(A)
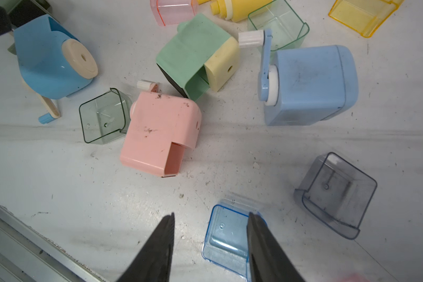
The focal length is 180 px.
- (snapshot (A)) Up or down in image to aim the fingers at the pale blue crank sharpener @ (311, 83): up
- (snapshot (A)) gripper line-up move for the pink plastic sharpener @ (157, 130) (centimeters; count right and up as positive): -5.5, 0.4
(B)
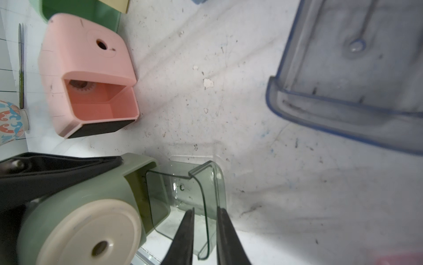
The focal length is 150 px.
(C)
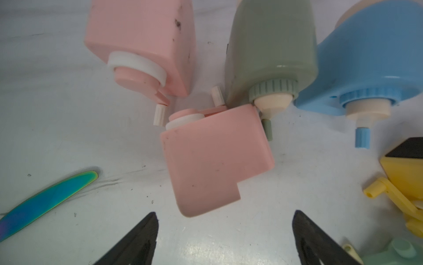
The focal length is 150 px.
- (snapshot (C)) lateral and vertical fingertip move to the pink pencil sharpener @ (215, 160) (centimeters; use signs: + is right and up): -0.3, 2.6
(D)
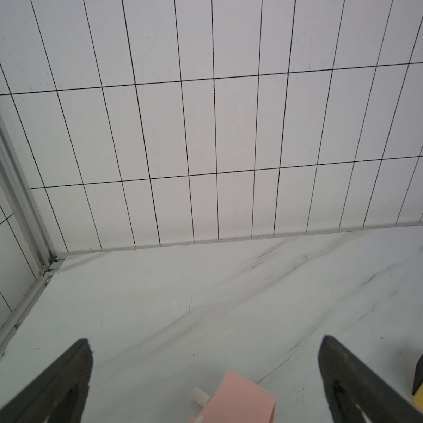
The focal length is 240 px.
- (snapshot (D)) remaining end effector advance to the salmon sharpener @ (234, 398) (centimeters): 5.5
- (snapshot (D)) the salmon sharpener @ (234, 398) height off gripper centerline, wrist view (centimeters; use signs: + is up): -14.4
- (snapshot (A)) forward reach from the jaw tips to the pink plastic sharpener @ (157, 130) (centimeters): 9.1
